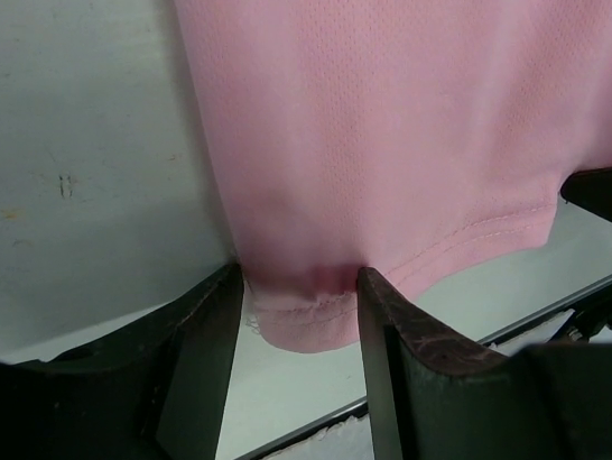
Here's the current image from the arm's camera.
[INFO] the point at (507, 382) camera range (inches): 1.6
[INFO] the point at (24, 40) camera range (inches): 3.3
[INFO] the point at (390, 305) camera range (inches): 4.1
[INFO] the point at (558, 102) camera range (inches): 6.3
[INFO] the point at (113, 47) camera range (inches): 3.6
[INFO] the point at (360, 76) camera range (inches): 4.6
